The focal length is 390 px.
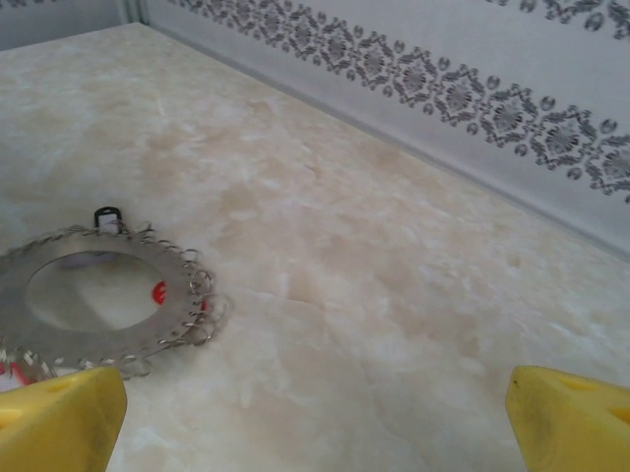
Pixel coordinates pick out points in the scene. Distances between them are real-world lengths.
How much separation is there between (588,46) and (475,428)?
35.2 cm

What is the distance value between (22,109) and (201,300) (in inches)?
14.93

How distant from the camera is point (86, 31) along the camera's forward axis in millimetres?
693

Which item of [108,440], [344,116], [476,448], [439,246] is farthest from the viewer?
[344,116]

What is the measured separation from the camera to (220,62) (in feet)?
2.011

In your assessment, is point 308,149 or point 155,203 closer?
point 155,203

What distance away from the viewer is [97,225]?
34.4 centimetres

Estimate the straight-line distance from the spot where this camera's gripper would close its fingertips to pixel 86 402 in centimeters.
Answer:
5.0

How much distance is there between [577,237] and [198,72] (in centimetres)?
54.8

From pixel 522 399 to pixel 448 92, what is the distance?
439mm

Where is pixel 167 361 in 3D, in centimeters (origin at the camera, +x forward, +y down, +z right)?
(26.9, 8.5, -10.3)

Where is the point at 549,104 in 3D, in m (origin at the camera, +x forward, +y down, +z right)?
(0.397, -0.140, 0.243)

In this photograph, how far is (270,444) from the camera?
24.0cm

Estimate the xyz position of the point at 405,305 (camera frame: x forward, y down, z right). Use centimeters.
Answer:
(32.3, 5.4, 7.5)

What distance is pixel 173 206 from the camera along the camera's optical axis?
0.376 m

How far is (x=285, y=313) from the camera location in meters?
0.306

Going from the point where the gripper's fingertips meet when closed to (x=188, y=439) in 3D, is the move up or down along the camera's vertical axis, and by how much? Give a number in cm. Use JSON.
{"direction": "down", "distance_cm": 8.8}

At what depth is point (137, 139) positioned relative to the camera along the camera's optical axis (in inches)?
17.62

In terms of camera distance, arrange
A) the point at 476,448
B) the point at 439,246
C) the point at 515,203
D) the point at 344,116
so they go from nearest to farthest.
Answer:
1. the point at 476,448
2. the point at 439,246
3. the point at 515,203
4. the point at 344,116

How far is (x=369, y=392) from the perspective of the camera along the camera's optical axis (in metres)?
0.269

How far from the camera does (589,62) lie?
360mm

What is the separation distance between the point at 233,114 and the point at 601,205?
0.444 m

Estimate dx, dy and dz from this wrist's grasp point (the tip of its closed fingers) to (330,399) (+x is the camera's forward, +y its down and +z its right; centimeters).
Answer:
(17.0, 7.4, 1.0)

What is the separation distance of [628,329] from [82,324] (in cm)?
44.3

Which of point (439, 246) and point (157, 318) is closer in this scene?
point (157, 318)

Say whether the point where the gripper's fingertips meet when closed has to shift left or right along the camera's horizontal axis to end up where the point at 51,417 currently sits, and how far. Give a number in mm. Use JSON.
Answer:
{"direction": "left", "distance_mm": 48}

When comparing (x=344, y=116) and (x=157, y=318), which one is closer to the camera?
(x=157, y=318)
